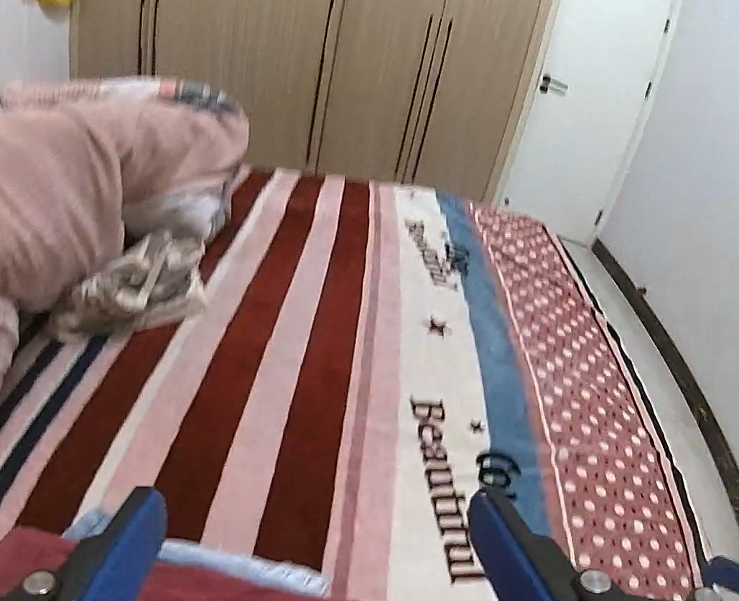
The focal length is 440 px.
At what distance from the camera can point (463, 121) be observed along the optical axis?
1.897 meters

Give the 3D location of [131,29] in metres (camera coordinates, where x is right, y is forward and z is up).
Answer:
(-1.021, 1.538, 1.312)

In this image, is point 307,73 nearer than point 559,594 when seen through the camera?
No

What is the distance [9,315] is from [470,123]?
1927 mm

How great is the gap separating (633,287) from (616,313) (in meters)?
0.290

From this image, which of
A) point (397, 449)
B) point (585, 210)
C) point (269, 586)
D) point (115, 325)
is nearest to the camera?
point (269, 586)

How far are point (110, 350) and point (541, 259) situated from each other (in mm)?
1022

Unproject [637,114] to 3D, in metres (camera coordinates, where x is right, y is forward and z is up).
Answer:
(1.729, 2.275, 1.254)

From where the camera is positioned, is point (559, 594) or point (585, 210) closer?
point (559, 594)

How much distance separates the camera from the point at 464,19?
160.9cm

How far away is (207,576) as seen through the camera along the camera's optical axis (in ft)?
0.874

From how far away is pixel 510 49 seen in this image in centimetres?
168.2

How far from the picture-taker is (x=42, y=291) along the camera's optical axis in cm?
50.2

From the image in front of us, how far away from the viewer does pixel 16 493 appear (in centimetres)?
36.2

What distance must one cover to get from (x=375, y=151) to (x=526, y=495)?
1746mm

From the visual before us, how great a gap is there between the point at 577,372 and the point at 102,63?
224.9cm

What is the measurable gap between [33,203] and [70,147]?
10.5cm

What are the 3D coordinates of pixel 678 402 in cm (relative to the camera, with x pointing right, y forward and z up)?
(150.4, 169.9, -40.9)

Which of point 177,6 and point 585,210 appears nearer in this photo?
point 177,6

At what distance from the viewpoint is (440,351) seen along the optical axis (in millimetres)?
735

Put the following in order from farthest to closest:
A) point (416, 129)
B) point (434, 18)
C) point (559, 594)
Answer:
point (416, 129), point (434, 18), point (559, 594)

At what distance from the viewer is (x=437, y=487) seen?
516 millimetres

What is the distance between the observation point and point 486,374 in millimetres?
711
